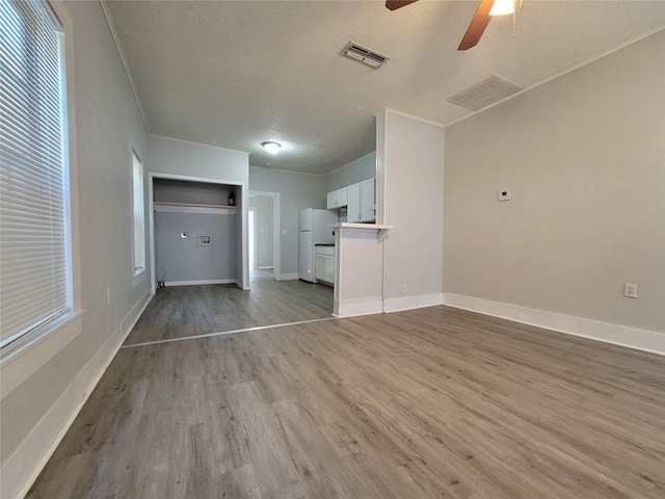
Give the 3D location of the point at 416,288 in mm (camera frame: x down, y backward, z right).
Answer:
(547, -3674, 1175)

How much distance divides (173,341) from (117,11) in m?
2.59

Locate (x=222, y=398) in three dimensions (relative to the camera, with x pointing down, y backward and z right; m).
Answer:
(0.85, -1.50, -0.63)

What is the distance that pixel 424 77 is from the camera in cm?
264

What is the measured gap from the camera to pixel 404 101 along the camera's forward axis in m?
3.12

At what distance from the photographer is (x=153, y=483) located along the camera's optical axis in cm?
95

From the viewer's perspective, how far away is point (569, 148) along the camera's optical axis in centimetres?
260

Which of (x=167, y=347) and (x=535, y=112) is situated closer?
(x=167, y=347)

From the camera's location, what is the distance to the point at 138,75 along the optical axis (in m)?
2.62

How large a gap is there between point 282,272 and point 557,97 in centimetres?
542

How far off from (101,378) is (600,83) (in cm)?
463

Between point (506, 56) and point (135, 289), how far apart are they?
4.36 metres

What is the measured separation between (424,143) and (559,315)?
2.58 meters

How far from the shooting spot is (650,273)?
2145 millimetres

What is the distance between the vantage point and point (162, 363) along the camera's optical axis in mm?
1927

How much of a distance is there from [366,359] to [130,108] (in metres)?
3.44

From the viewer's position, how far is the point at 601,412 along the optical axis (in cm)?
139

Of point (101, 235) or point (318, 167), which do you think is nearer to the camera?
point (101, 235)

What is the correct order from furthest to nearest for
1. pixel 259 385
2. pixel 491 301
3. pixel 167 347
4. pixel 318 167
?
1. pixel 318 167
2. pixel 491 301
3. pixel 167 347
4. pixel 259 385

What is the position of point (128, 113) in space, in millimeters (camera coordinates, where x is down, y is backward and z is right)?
(-1392, -2684, -2096)

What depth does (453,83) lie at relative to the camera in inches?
108

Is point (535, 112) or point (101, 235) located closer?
point (101, 235)

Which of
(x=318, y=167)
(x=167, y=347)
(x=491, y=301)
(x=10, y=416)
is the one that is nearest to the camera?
(x=10, y=416)
